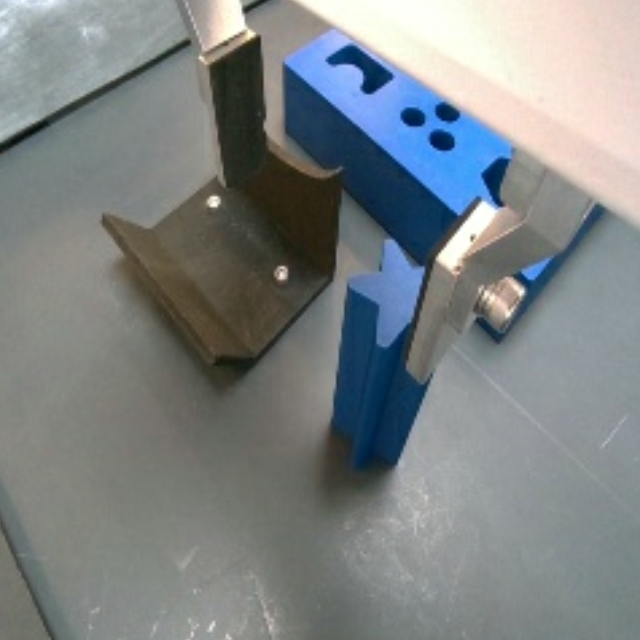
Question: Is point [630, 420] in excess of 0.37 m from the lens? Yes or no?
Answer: No

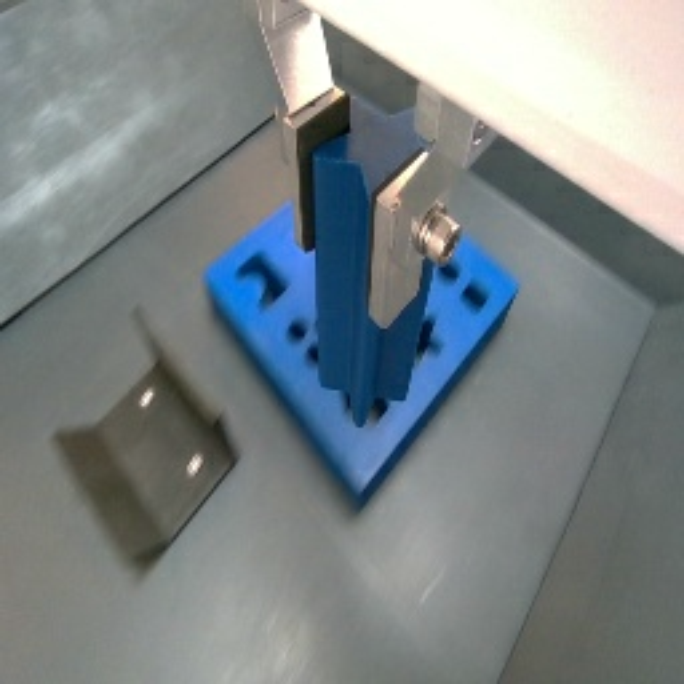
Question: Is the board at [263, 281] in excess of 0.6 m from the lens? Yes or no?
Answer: No

